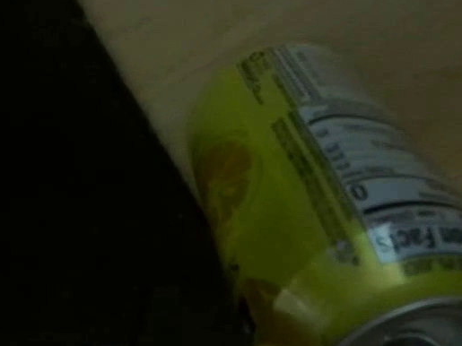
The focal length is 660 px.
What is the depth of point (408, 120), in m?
0.250
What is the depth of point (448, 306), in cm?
13.3
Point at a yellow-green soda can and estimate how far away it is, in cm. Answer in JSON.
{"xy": [328, 206], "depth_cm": 14.6}
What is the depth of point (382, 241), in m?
0.135
